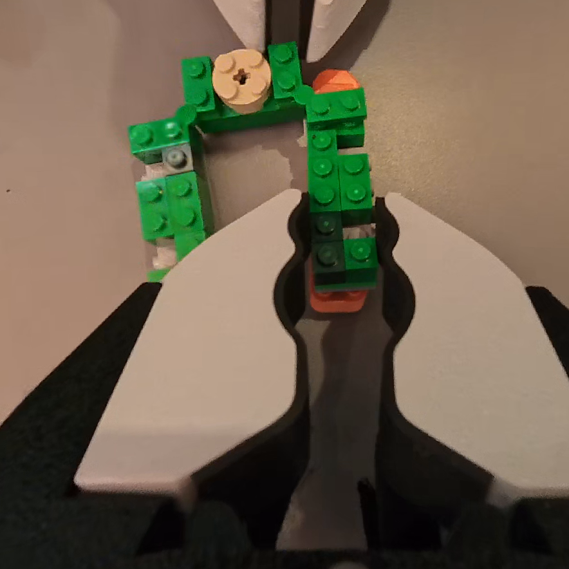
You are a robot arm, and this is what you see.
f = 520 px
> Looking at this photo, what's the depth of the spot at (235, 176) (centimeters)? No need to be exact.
16 centimeters from the camera.
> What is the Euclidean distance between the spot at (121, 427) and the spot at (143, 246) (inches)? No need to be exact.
They're about 3 inches apart.
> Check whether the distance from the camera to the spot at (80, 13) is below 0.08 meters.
no
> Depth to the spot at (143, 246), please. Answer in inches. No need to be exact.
It's roughly 6 inches from the lens.
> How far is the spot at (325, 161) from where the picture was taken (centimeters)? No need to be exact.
Roughly 13 centimeters from the viewpoint.
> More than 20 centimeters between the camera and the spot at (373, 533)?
no
